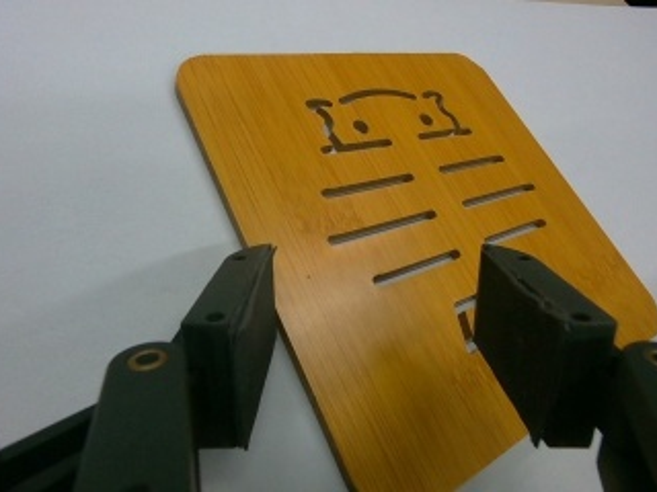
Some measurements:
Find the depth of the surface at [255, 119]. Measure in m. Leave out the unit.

0.139

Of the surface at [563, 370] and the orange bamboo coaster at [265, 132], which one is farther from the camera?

orange bamboo coaster at [265, 132]

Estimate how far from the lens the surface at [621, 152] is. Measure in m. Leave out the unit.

0.227

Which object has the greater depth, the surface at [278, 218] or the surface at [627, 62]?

surface at [627, 62]

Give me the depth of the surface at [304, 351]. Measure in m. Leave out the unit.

0.108

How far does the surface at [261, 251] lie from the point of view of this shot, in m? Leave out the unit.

0.090

